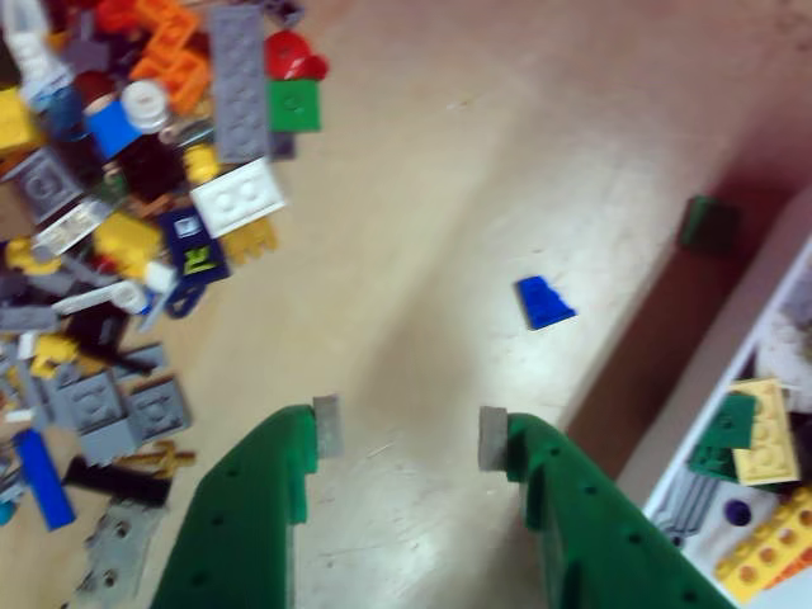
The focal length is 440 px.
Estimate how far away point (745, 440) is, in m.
0.186
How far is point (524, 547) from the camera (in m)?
0.220
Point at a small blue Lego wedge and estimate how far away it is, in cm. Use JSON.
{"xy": [546, 302], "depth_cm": 21.5}
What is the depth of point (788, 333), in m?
0.195
